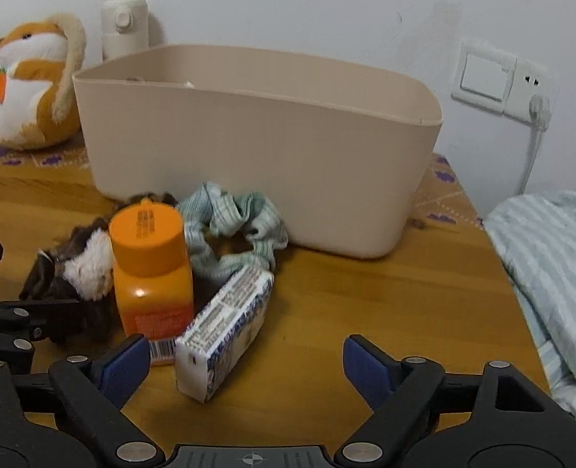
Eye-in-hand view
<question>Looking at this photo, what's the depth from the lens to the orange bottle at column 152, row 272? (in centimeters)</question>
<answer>16.7 centimeters</answer>
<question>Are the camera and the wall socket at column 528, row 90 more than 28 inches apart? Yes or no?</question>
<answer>no</answer>
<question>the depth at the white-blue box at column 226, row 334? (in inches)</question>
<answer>6.5 inches</answer>
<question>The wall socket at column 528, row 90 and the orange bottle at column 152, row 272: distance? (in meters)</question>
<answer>0.549 meters</answer>
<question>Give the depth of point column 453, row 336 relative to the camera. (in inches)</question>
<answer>9.5 inches</answer>
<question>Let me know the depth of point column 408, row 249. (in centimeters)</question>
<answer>31.9 centimeters</answer>
